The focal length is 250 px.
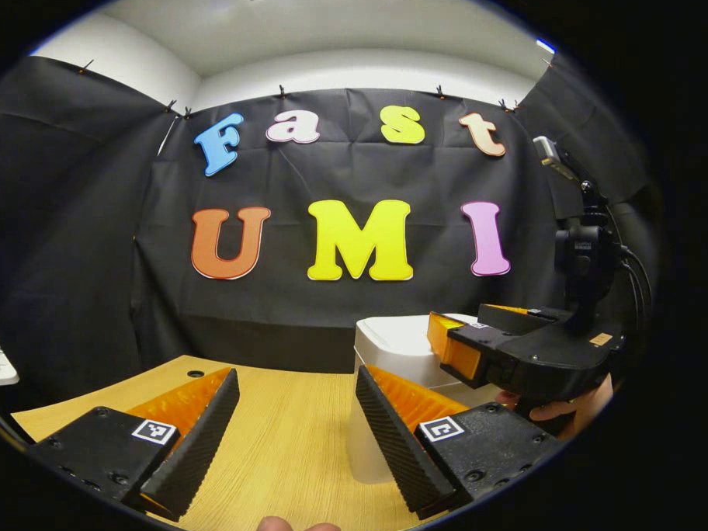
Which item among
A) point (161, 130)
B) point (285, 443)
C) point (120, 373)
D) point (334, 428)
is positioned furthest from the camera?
point (161, 130)

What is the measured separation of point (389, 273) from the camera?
779 mm

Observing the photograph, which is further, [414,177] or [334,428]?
[414,177]

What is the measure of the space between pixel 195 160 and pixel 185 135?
0.196 metres

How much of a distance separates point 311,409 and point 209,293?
1.722 feet

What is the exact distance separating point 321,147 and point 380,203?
0.336m

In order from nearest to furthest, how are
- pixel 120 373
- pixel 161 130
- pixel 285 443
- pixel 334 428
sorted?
1. pixel 285 443
2. pixel 334 428
3. pixel 120 373
4. pixel 161 130

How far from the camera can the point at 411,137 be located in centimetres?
84.7

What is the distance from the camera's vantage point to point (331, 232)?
78.5 centimetres

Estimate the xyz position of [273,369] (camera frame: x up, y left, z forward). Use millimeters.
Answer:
(-368, 233, 671)

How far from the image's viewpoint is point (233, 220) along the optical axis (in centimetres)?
76.7

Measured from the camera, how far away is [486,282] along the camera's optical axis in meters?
0.781

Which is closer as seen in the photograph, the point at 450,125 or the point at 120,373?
the point at 120,373

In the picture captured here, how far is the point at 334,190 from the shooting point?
2.647 feet

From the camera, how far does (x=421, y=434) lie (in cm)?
7.0

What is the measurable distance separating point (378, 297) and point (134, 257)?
88.4cm

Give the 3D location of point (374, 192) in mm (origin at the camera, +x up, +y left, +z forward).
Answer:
(278, -78, 812)

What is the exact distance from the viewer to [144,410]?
61 mm

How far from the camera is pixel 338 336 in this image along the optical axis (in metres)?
0.715

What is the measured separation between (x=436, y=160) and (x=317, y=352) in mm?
868

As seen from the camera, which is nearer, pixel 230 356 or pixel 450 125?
pixel 230 356

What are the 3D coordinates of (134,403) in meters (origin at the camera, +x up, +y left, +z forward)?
(-0.345, 0.441, 0.288)

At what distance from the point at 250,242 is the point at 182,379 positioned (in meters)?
0.531
